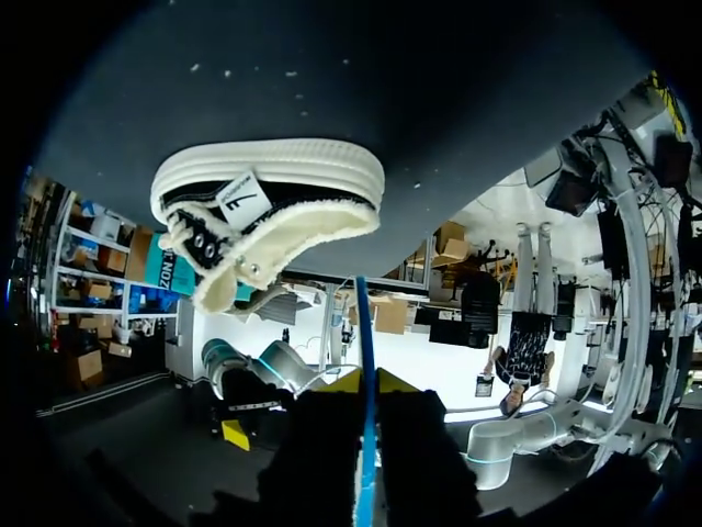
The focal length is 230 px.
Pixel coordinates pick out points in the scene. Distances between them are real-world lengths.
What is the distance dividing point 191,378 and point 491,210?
4681mm

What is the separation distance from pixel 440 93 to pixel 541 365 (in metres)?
2.068

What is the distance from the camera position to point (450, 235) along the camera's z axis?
1847 millimetres

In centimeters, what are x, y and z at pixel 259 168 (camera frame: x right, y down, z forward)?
(-7.5, -7.8, 13.6)

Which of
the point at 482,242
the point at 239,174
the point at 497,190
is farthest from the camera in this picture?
the point at 482,242

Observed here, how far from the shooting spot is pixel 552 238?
1.655 m

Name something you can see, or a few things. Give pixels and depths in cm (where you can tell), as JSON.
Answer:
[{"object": "shoe", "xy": [269, 198], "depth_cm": 14.0}, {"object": "insole", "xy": [362, 331]}]

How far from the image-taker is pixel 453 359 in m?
3.320

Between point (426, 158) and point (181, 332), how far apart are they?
4.343m

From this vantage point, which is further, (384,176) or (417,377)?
(417,377)

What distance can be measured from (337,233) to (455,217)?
71.99 inches

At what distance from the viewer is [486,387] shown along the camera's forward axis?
2.272 meters

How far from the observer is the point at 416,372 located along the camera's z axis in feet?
10.995

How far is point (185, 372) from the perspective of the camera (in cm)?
280.7

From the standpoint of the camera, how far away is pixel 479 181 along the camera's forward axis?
15.7cm

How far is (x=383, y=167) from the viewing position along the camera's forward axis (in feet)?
0.541

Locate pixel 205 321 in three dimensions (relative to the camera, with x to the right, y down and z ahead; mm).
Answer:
(-2901, 740, 3392)

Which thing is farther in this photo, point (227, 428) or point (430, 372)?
point (430, 372)
